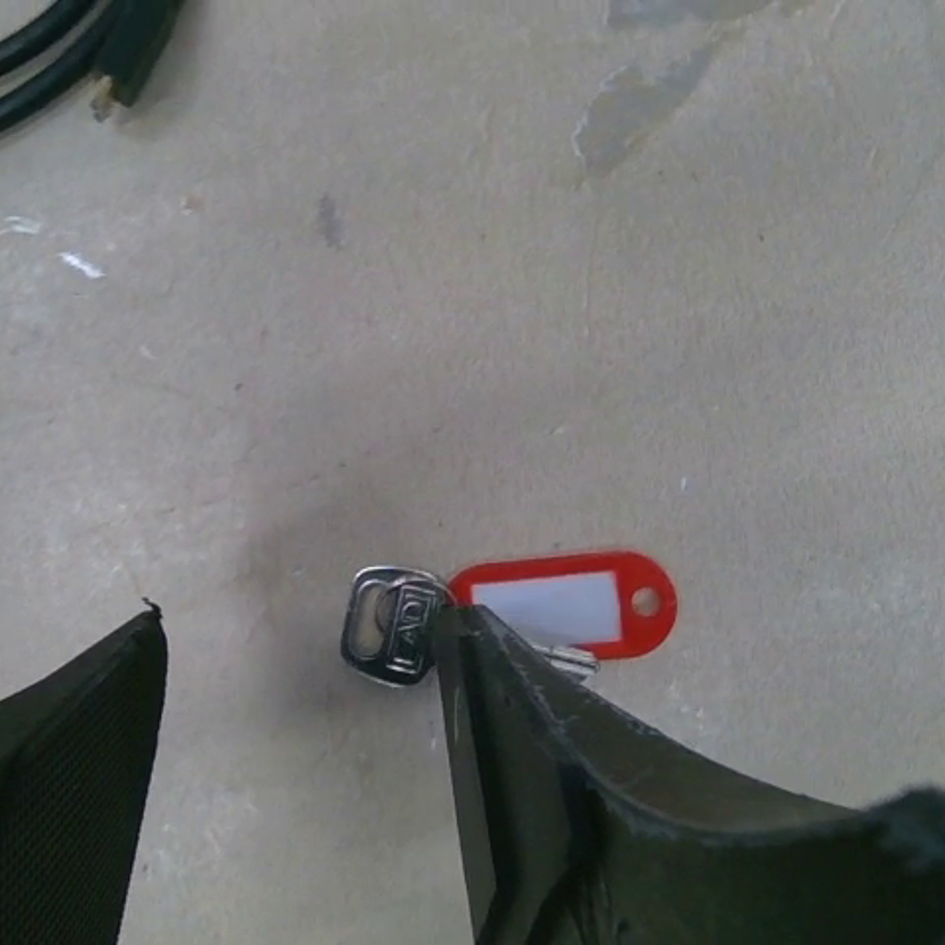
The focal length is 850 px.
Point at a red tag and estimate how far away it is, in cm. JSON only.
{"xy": [593, 601], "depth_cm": 17.9}
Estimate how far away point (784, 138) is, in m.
0.17
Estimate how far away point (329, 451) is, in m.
0.18
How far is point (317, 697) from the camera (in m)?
0.18
